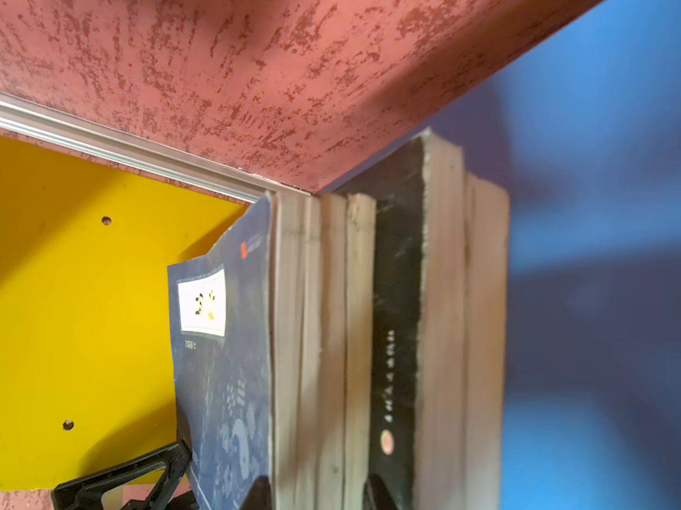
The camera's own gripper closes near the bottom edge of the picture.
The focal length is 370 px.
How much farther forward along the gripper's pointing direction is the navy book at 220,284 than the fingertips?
8.2 cm
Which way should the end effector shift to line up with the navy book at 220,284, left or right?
left
